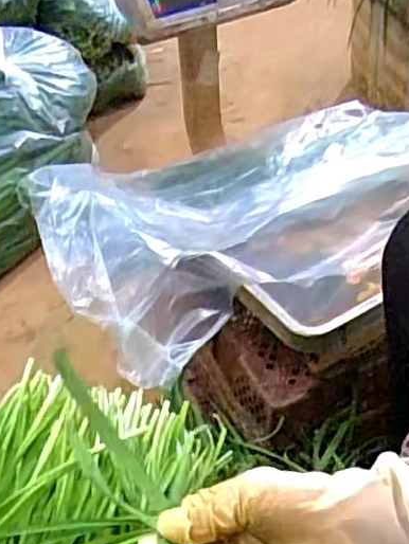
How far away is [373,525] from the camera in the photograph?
0.327 metres

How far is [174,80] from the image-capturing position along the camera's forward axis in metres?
1.761

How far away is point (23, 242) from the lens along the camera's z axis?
3.931 feet

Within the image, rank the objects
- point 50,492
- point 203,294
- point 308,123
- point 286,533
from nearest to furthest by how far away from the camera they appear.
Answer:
point 286,533 < point 50,492 < point 203,294 < point 308,123

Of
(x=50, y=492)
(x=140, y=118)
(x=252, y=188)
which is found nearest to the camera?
(x=50, y=492)

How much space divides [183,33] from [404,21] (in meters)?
0.556

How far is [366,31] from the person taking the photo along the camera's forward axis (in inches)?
58.94

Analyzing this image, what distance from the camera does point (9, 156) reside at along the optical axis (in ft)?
3.932

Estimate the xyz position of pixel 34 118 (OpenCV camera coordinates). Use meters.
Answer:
(-0.327, -0.296, 1.260)

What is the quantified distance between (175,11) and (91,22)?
30.17 inches

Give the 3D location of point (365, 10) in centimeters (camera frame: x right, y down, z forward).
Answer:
(35.6, -57.9, 144.2)

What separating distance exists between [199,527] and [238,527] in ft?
0.069

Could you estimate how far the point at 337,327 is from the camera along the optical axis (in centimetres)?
70.6

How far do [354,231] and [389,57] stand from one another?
65.0 cm

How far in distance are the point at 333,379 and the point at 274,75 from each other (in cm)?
121.3

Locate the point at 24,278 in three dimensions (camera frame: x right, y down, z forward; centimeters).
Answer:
(-32.7, 1.3, 118.4)

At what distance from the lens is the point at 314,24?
5.587ft

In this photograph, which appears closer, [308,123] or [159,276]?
[159,276]

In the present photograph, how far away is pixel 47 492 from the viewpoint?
518 millimetres

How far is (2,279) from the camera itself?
46.90 inches

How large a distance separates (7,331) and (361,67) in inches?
44.88

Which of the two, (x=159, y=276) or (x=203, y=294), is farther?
(x=203, y=294)

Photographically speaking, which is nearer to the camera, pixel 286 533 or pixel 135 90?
pixel 286 533
